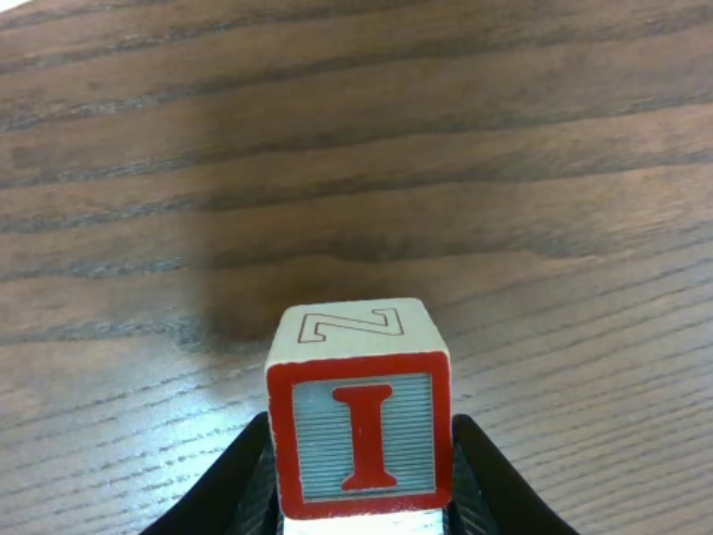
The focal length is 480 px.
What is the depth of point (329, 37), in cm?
11.1
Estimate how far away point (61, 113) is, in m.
0.107
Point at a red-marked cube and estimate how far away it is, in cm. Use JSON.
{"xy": [358, 358], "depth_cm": 8.0}
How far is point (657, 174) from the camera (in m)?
0.124
